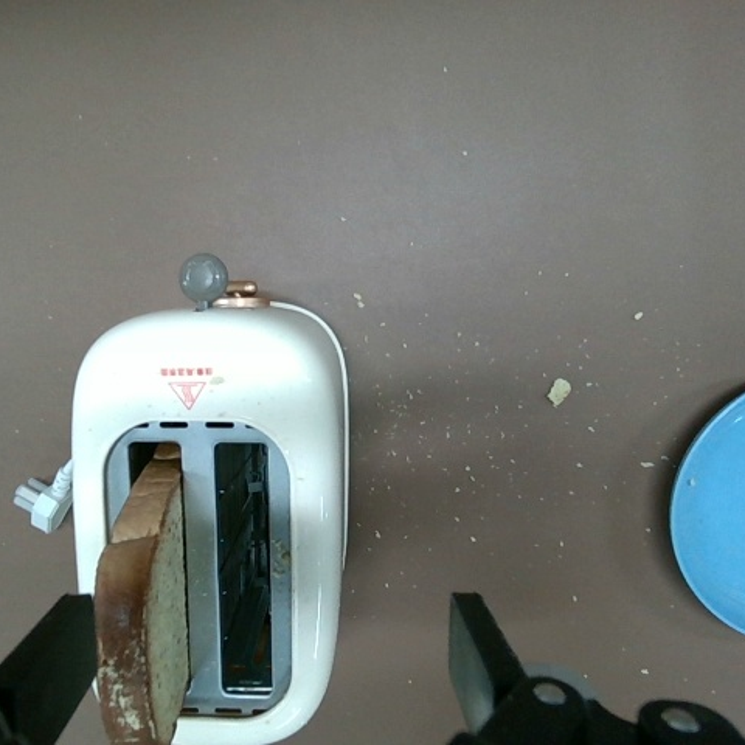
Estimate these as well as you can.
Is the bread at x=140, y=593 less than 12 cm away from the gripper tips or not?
Yes.
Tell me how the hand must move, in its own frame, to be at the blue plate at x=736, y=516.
Right 31.4 cm, down 5.9 cm, forward 25.9 cm.
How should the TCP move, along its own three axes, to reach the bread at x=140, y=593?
Left 5.4 cm, down 2.3 cm, forward 5.7 cm.
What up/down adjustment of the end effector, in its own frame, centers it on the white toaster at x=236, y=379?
Up 5.2 cm.
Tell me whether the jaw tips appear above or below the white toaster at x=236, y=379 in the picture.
Below.
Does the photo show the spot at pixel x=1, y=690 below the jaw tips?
Yes.
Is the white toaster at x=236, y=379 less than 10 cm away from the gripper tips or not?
No.
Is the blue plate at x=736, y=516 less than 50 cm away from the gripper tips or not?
Yes.
